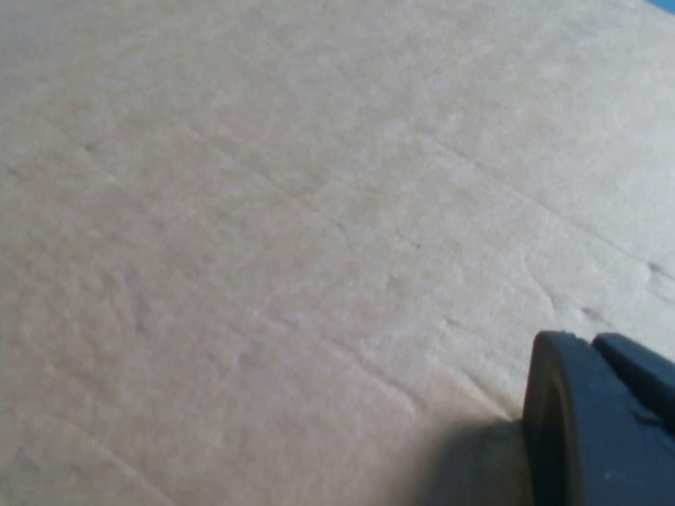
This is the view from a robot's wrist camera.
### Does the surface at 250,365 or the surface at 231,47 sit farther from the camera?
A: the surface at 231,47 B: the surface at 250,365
A

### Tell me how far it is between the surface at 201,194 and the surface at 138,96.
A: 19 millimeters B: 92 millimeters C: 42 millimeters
C

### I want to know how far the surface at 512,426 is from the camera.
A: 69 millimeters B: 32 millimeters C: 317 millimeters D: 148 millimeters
D

